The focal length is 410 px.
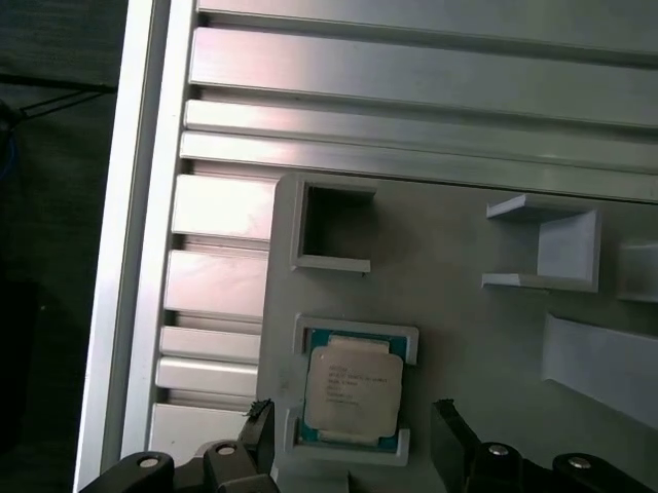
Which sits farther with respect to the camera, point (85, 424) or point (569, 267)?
point (85, 424)

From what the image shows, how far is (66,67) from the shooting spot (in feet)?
3.574

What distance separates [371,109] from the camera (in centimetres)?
21.6

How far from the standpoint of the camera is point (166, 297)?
0.694ft

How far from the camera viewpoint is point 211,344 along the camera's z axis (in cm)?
21.1

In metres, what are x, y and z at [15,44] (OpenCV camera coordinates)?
(-0.842, -0.559, 1.094)

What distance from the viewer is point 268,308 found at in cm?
20.3

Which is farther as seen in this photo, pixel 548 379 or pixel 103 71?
pixel 103 71

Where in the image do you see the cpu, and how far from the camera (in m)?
(352, 388), 0.186 m

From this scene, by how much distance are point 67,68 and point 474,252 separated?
127.5 centimetres

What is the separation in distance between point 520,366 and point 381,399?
0.244ft

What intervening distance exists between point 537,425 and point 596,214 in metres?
0.109

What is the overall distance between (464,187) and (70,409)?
3.876 ft

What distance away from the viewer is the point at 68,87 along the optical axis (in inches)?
35.83

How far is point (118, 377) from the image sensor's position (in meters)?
0.211

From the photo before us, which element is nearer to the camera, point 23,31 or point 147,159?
point 147,159

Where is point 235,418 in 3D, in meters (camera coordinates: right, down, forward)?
(-0.046, 0.086, 0.208)

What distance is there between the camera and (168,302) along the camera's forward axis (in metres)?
0.211
